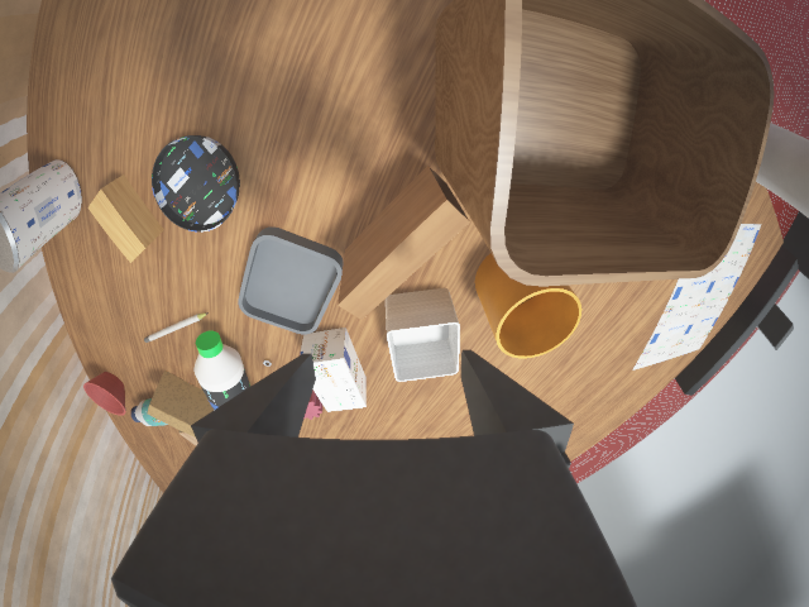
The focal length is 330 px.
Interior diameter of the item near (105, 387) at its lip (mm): 84 mm
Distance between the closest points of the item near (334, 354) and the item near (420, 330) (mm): 46 mm
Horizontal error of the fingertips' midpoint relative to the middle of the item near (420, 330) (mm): 123 mm
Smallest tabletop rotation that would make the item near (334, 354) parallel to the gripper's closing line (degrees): 82°
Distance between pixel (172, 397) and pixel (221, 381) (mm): 144 mm
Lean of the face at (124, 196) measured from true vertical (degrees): 0°
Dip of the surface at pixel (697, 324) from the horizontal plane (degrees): 0°
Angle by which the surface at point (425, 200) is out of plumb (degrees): 0°
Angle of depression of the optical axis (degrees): 50°
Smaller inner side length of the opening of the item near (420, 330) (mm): 64 mm
